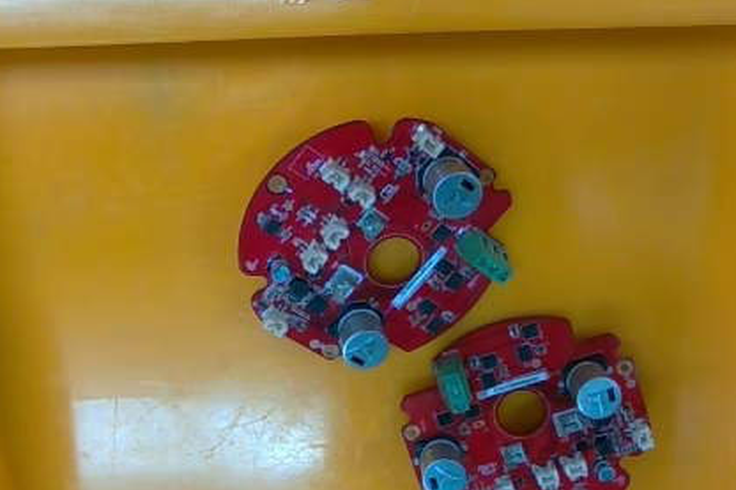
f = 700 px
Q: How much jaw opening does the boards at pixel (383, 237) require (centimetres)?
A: 9.2
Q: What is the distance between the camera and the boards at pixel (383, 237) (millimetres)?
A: 237
